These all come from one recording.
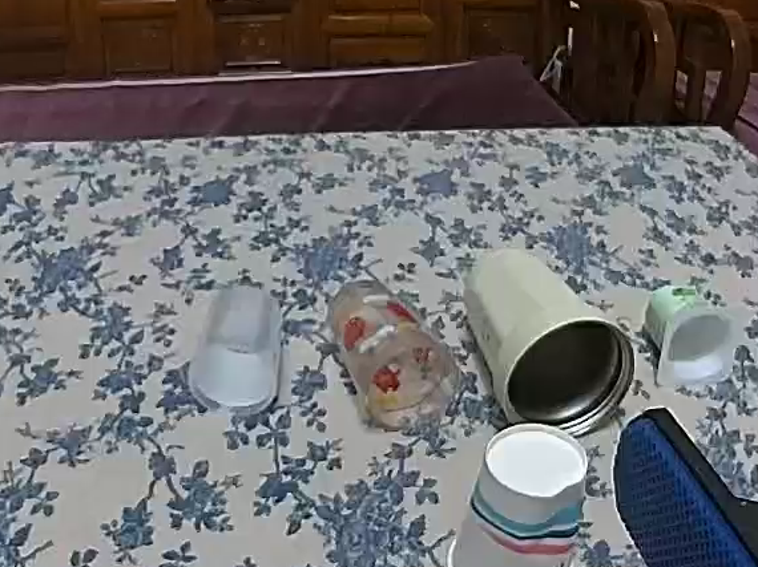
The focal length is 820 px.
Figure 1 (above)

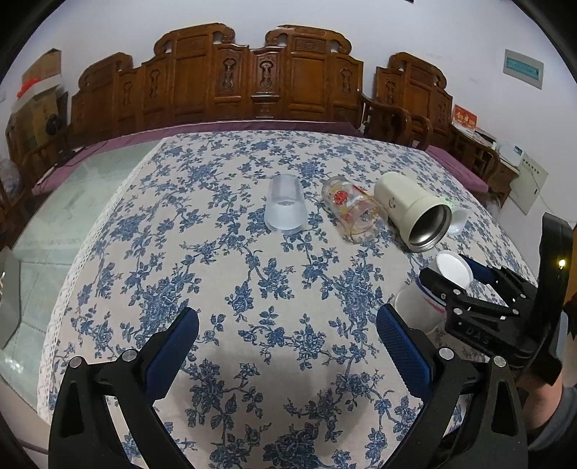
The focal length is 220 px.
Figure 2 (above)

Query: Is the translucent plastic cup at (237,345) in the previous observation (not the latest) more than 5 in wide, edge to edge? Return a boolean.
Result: false
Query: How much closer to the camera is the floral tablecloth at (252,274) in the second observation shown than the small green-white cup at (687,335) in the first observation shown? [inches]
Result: 10.7 in
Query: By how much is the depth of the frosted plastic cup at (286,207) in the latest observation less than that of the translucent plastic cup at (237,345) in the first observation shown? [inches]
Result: 9.2 in
